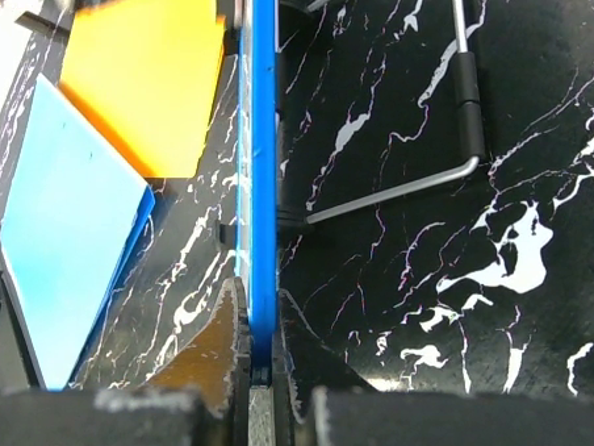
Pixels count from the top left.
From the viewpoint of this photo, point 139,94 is 0.495 m away.
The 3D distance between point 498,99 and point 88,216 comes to 0.394 m.
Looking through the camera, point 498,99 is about 0.252 m away.
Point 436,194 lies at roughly 0.263 m from the camera.
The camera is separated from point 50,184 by 0.576 m.
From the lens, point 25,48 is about 0.827 m away.
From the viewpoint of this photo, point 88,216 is 0.499 m away.
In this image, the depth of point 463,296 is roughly 0.243 m.
